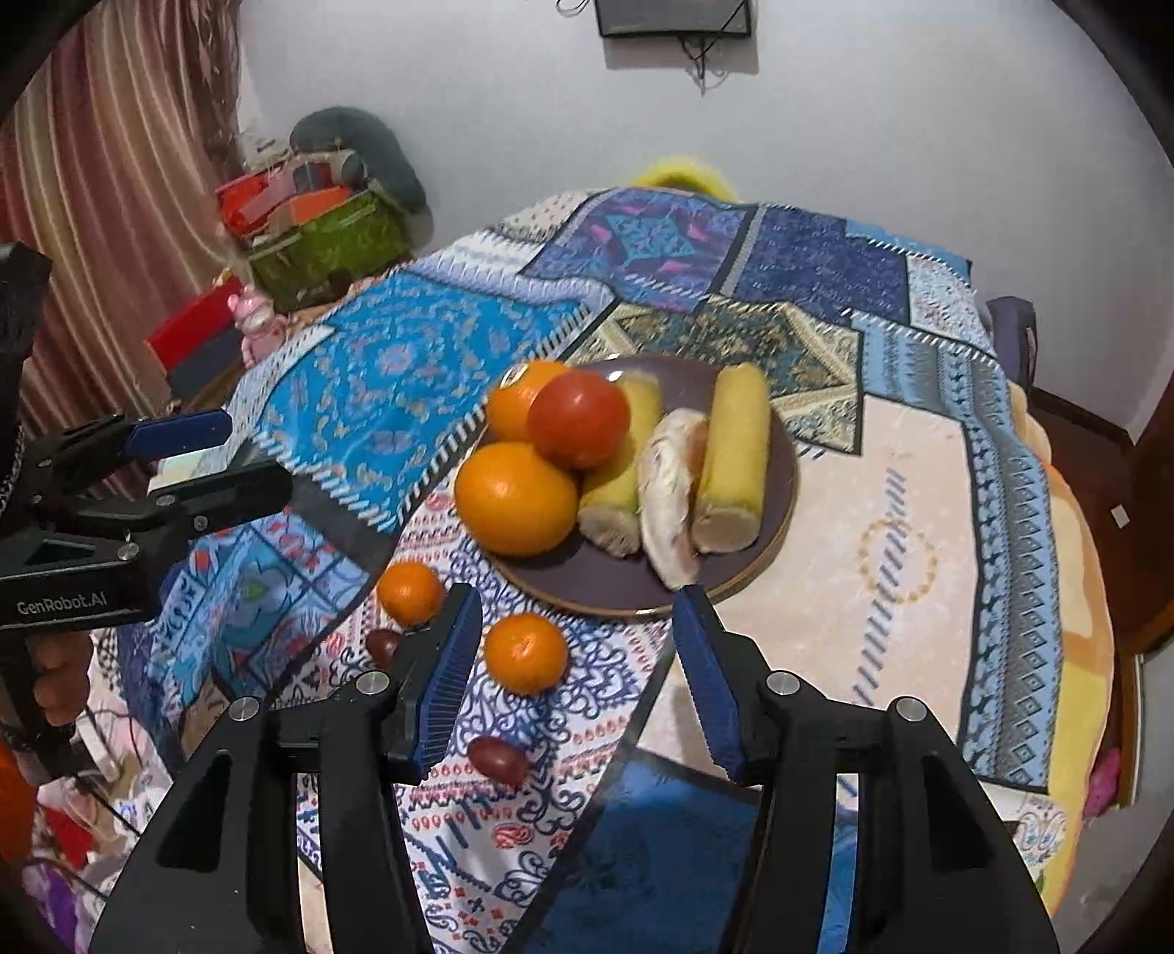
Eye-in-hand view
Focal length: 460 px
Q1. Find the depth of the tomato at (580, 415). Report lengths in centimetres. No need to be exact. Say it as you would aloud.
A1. Twenty centimetres

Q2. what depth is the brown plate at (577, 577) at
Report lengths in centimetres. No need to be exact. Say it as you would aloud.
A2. Twenty-two centimetres

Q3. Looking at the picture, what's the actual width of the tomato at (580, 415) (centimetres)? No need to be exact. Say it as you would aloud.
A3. Five centimetres

